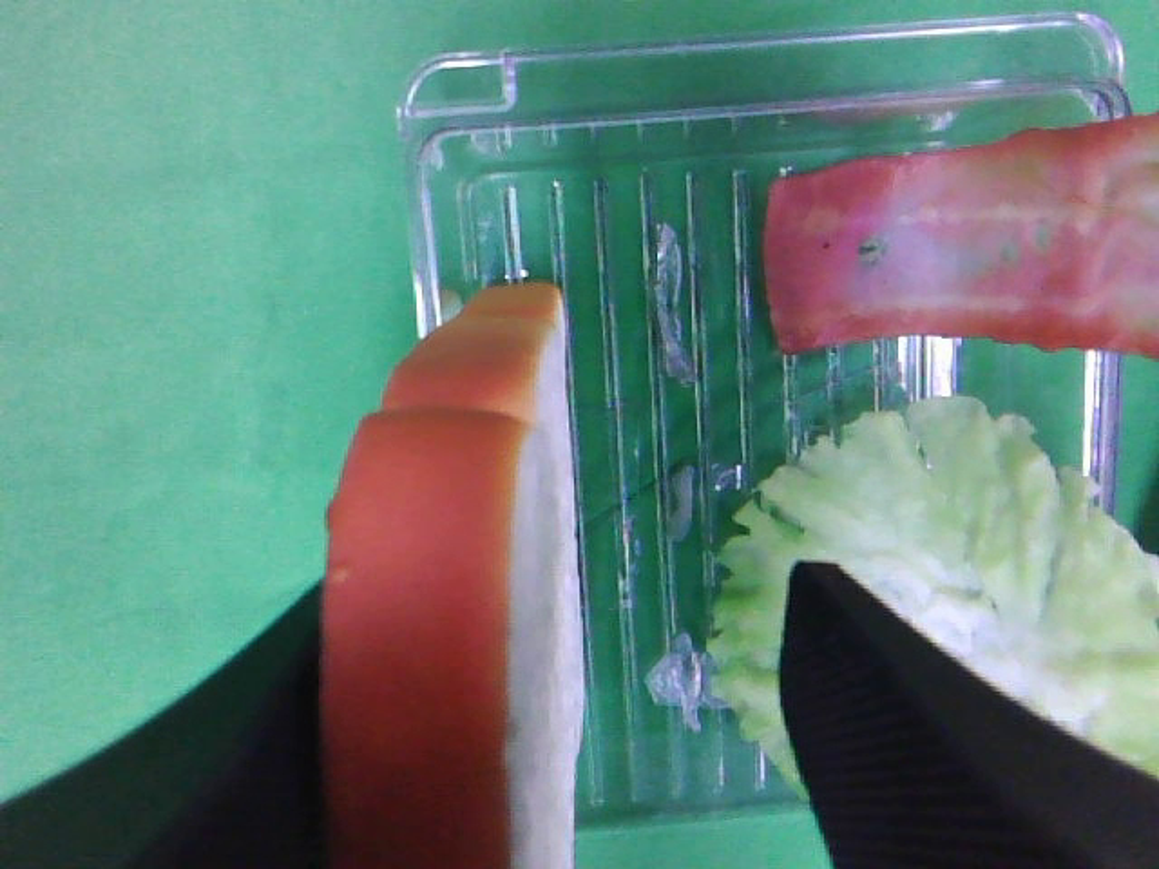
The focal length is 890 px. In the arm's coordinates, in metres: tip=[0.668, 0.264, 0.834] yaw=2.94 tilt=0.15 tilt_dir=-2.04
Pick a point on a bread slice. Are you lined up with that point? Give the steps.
Bread slice: pixel (453, 614)
Going straight down, the gripper lands at: (551, 435)
Error right in the image ~ -0.015 m
Error up in the image ~ 0.016 m (as if seen from straight overhead; perspective puts the point's pixel below the landing spot)
Image right, in the arm's axes = (cos(yaw), sin(yaw)) = (cos(2.94), sin(2.94)) = (-0.980, 0.200)
Image up, in the arm's axes = (-sin(yaw), cos(yaw)) = (-0.200, -0.980)
Move = error right * image right + error up * image up = -0.015 * (-0.980, 0.200) + 0.016 * (-0.200, -0.980) = (0.011, -0.019) m
New position = tip + move = (0.668, 0.264) + (0.011, -0.019) = (0.679, 0.245) m
Length of the move = sqrt(0.011**2 + (-0.019)**2) = 0.022 m
Lined up (within 0.02 m)? 0.022 >= 0.02, so no
